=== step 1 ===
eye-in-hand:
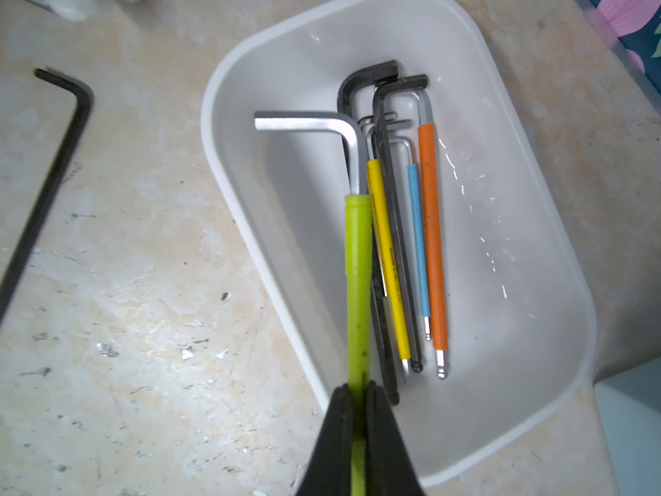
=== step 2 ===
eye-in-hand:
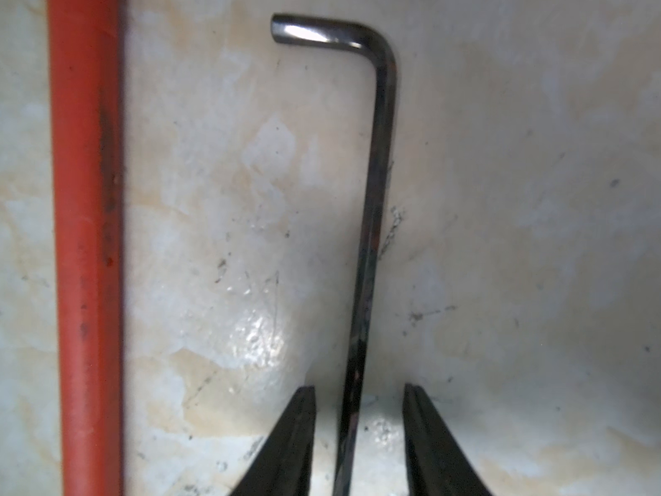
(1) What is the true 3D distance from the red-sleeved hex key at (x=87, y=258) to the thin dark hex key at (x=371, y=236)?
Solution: 7.9 centimeters
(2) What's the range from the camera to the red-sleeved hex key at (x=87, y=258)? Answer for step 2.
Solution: 8.1 centimeters
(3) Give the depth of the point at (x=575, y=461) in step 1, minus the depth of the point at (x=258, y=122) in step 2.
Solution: 14.2 centimeters
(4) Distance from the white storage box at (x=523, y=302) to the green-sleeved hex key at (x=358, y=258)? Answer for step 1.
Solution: 18.0 centimeters
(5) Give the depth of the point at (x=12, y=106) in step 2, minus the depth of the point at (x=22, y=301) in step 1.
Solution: -12.0 centimeters
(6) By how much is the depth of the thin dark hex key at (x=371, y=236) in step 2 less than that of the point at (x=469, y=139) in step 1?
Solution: 10.8 centimeters
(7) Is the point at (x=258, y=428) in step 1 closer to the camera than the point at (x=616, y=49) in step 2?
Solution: No
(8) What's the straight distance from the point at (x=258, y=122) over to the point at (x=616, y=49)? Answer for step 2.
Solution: 10.4 centimeters
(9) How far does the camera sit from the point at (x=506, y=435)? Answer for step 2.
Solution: 9.2 centimeters
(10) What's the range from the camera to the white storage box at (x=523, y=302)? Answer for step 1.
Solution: 19.9 centimeters
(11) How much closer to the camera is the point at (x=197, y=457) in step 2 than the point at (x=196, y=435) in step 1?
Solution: 11.2 centimeters
